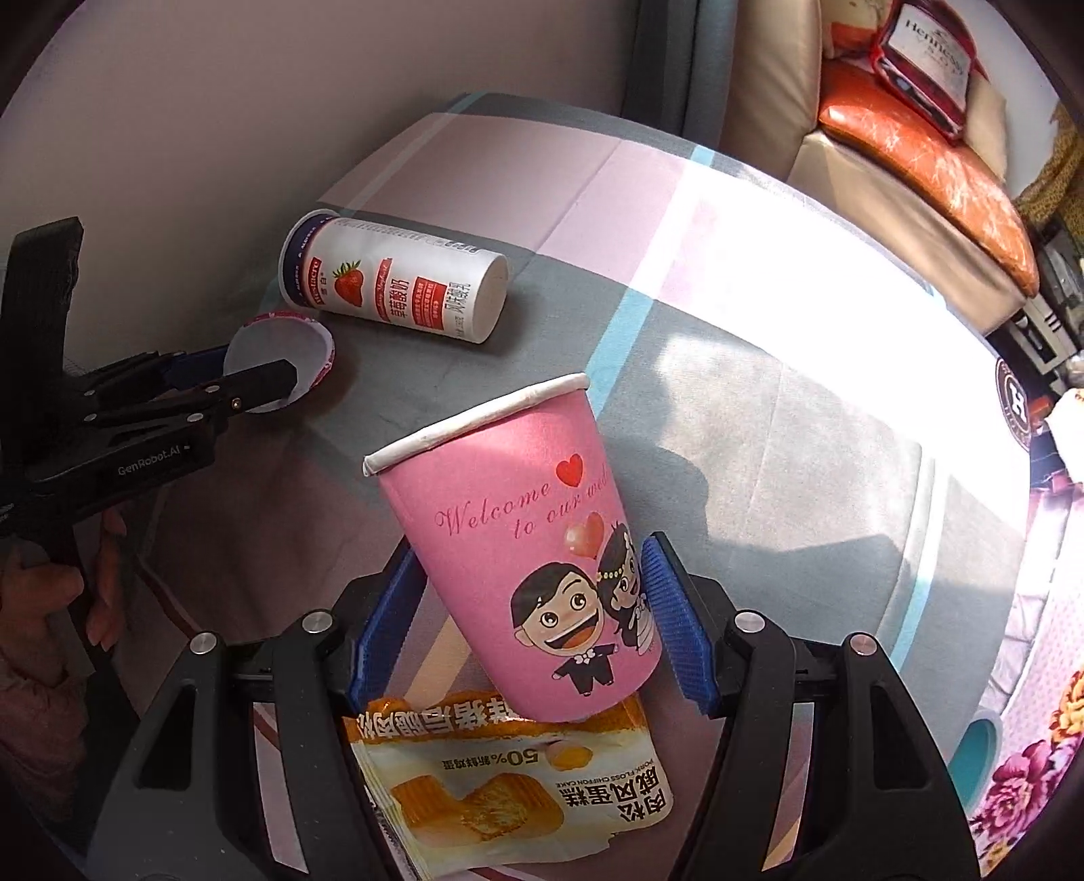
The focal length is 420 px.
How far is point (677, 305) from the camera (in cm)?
19.7
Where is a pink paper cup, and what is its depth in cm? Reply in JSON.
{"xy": [506, 503], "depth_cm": 9.1}
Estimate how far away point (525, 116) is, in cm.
26.1
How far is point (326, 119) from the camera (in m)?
0.245
